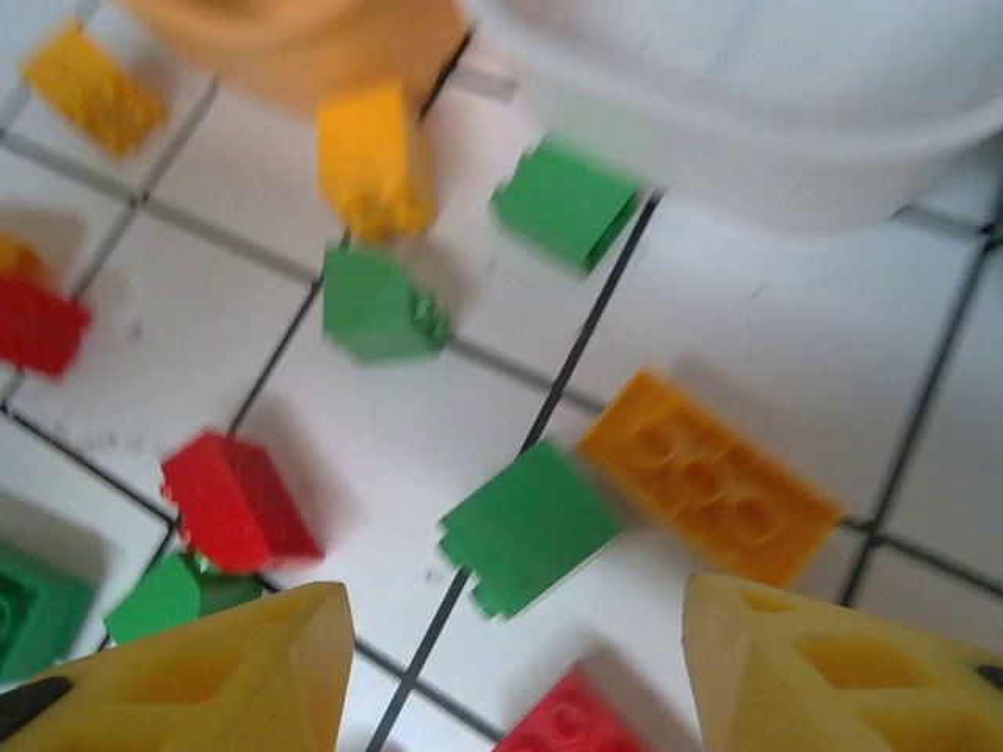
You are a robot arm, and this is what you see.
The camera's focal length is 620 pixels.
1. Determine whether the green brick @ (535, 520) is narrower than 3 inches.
Yes
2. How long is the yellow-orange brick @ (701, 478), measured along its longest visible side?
2.5 inches
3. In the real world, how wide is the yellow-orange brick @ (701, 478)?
1.2 inches
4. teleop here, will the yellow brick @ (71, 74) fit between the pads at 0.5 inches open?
No
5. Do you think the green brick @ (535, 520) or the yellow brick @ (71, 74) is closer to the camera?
The green brick
